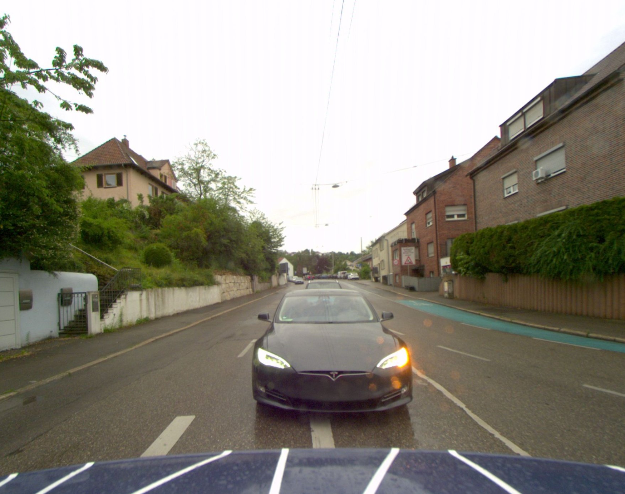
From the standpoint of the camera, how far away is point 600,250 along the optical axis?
11578 mm

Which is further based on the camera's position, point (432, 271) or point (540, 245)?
point (432, 271)

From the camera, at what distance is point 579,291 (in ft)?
41.3

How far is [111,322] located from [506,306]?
673 inches

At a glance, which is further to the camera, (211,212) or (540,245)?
(211,212)

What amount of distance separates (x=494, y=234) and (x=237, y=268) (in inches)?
905

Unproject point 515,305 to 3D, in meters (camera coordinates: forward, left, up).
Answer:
(15.32, -9.07, -2.71)

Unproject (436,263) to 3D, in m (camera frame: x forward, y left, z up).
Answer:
(30.35, -10.93, -1.61)

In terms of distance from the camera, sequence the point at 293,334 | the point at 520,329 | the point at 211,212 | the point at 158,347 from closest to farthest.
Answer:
the point at 293,334, the point at 158,347, the point at 520,329, the point at 211,212

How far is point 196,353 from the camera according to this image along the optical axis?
25.5 ft

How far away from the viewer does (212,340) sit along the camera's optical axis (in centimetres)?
964

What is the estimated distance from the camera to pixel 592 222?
11.8 m

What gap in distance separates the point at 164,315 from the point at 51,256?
695 cm

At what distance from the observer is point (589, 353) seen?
314 inches

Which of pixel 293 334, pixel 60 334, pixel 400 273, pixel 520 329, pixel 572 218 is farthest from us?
pixel 400 273

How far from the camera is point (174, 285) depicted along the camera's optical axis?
16.3 metres

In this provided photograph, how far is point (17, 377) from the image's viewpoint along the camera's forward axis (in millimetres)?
5892

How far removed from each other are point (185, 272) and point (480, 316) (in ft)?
54.5

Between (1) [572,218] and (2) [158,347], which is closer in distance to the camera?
(2) [158,347]

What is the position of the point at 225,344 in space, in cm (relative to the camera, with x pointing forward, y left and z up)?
(896, 254, -281)

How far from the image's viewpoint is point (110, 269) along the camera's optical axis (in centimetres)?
1328

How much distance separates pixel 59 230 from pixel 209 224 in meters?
16.4

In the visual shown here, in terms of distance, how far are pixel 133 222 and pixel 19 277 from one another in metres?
15.8
